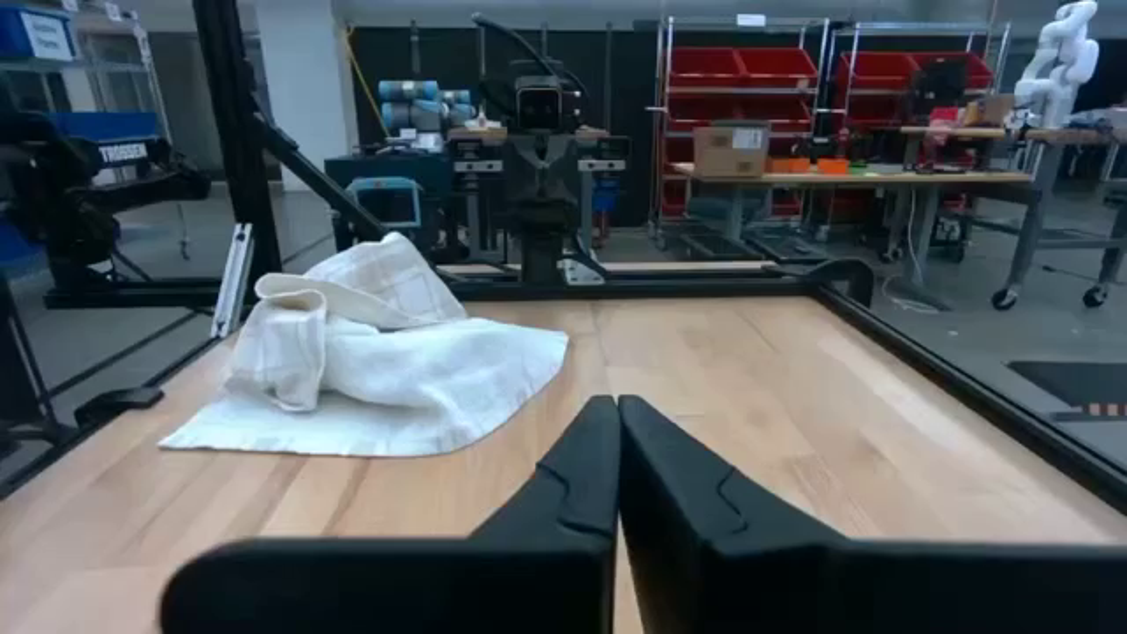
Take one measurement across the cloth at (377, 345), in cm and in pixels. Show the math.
True size ≈ 29.2 cm
Edge pixels: (238, 340), (564, 352)
Apparent size = √((564 − 238)² + (352 − 340)²) = 326 px
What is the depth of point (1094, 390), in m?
2.033
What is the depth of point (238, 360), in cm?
47.9
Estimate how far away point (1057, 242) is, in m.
2.688
